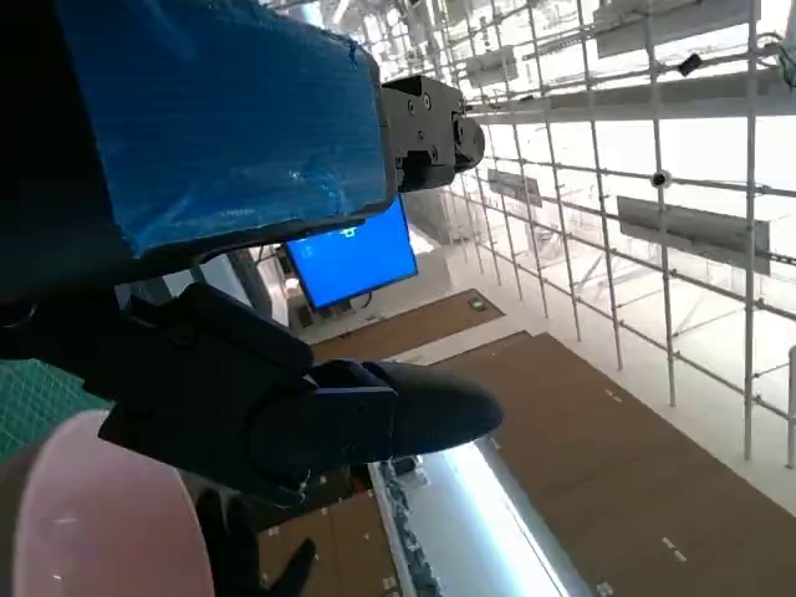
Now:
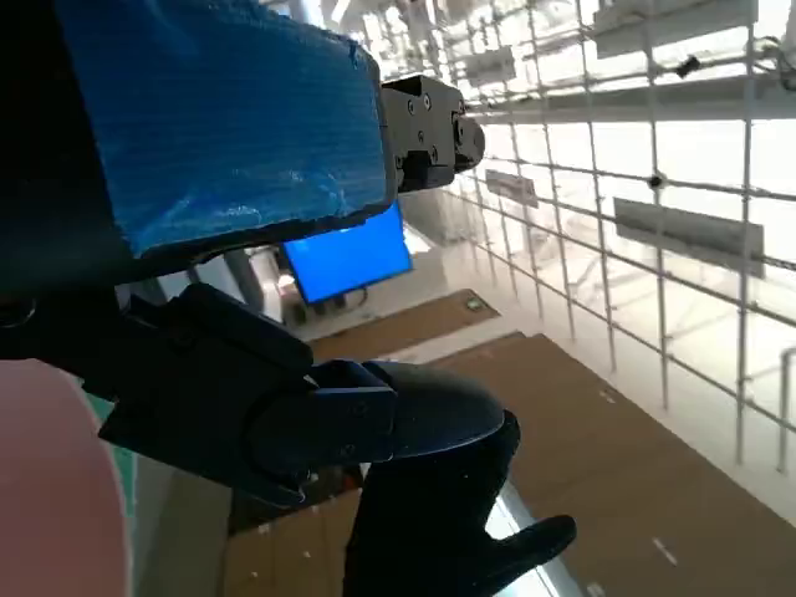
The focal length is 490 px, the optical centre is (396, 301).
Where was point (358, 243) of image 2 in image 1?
[363, 245]
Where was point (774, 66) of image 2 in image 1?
[776, 62]
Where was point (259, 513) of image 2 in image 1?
[267, 515]
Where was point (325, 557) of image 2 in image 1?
[334, 559]
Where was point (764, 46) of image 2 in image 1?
[765, 42]
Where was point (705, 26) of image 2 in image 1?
[707, 23]
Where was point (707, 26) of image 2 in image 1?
[708, 23]
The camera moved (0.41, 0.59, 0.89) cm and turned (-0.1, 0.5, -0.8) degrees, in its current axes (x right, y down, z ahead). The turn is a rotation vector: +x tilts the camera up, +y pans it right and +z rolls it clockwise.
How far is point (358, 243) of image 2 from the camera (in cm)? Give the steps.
In image 1: (363, 245)
Lens distortion: small
Without the rotation = (363, 245) rotated by (0.1, -0.5, 0.8) degrees = (359, 244)
Disparity in x = 359 - 358 = 1 px, too small to triangulate
Estimated depth: about 144.3 cm
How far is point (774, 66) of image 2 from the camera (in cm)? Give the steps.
In image 1: (776, 62)
Lens distortion: small
Without the rotation = (776, 62) rotated by (0.1, -0.5, 0.8) degrees = (773, 68)
Disparity in y = 68 - 66 = 2 px, too small to triangulate
Estimated depth: about 208.8 cm
